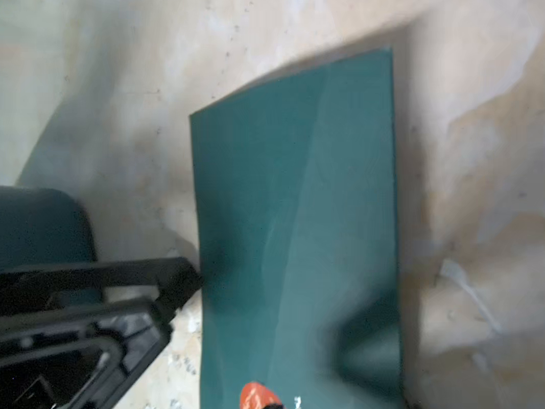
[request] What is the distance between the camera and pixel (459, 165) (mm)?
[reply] 82 mm.
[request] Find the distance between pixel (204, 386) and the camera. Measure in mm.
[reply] 163 mm.
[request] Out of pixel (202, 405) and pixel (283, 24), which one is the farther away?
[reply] Pixel (202, 405).
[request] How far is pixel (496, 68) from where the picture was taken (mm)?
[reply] 76 mm.
